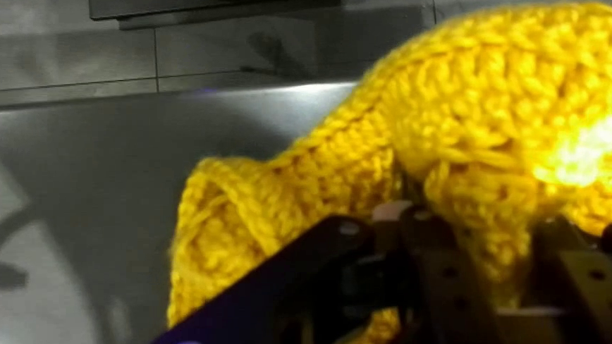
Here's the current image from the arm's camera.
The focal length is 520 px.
1. What is the distance between the camera and the point at (77,151) (cm)?
Maybe 19.2 centimetres.
2. Which of the point at (326,111) and the point at (197,201) is at the greater distance from the camera?
The point at (326,111), I'd say.
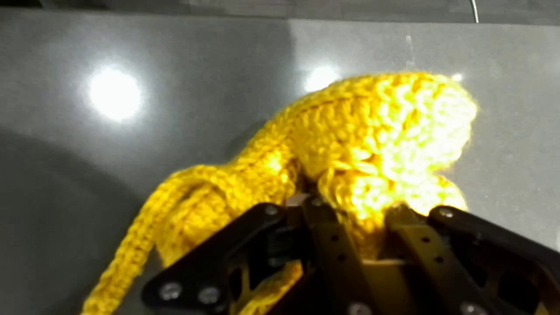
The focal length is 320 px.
3. What is the distance between the camera and the point at (205,153) (cm)?
Maybe 16.1 centimetres.
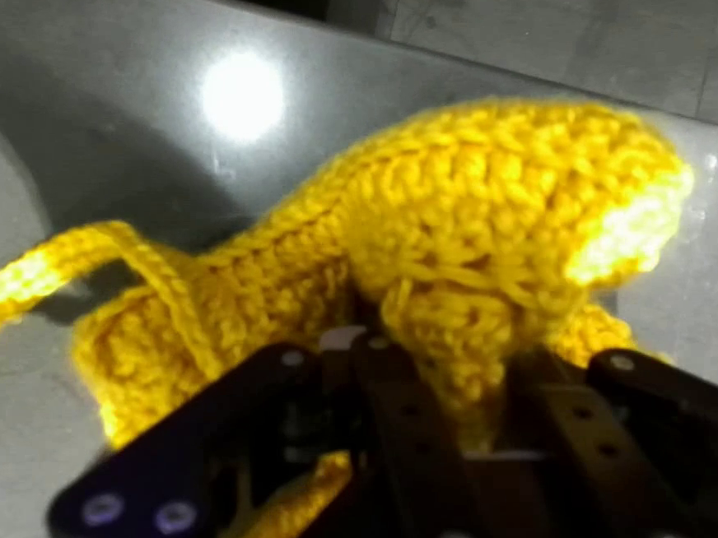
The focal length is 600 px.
4. What is the distance between the camera and the point at (240,410) (cm)?
Maybe 10.3 centimetres.
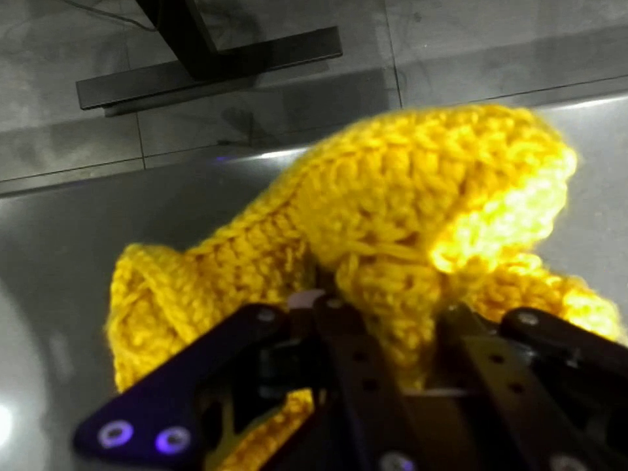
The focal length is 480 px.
5. What is the distance between the camera and the point at (170,90) (cm)?
Maybe 102.1 centimetres.
